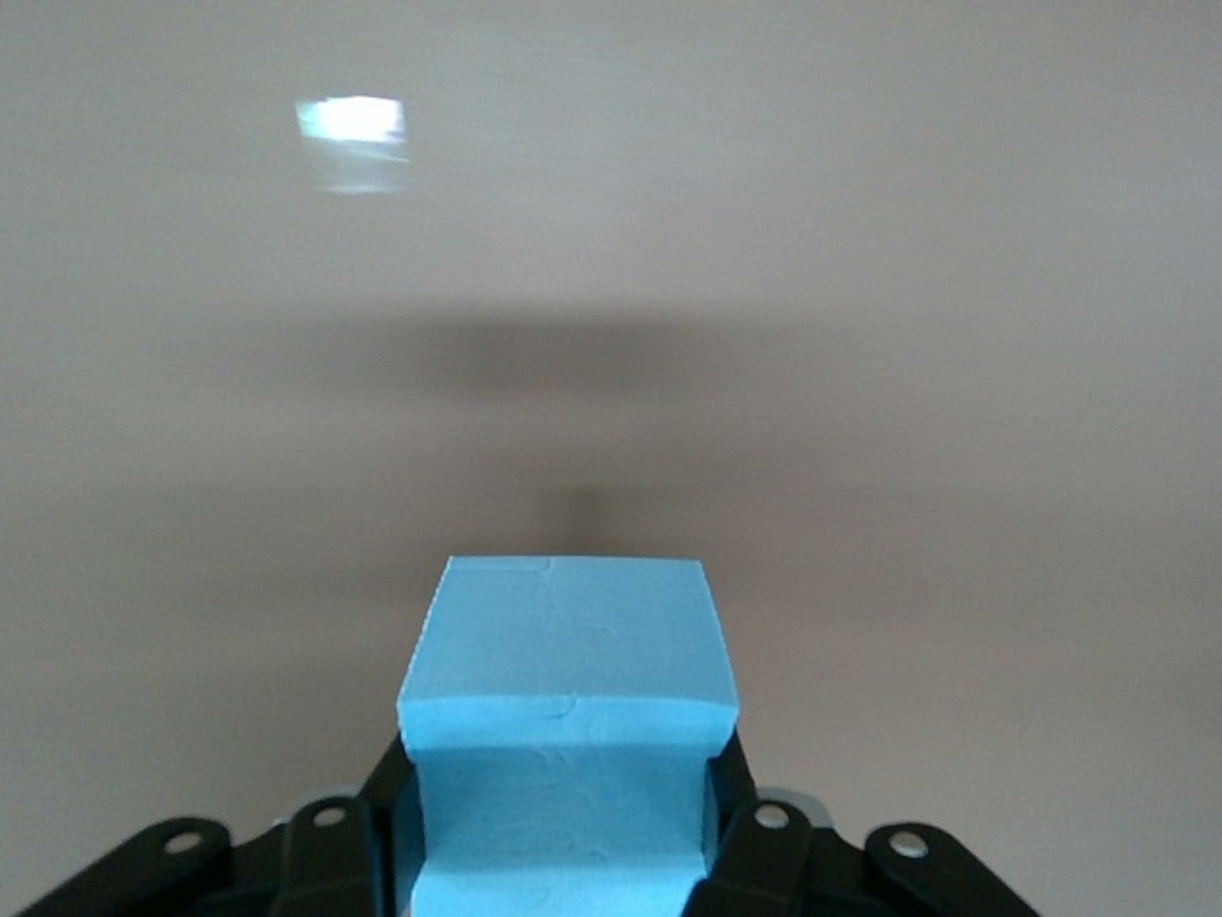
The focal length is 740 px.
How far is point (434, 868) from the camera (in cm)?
13.8
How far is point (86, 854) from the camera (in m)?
0.337
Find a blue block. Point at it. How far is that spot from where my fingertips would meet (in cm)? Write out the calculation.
Where the fingertips would meet: pixel (570, 746), depth ≈ 16.4 cm
Blue block: pixel (569, 702), depth ≈ 13.2 cm
Forward = object depth − fingertip depth = 13.2 − 16.4 = -3.2 cm
Right of the fingertips ≈ 0.2 cm
Down from the fingertips ≈ -2.0 cm
Straight-line distance = √(forward² + right² + down²) = √((-3.2)² + 0.2² + (-2.0)²) = 3.8 cm
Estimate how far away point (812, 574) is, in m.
0.317
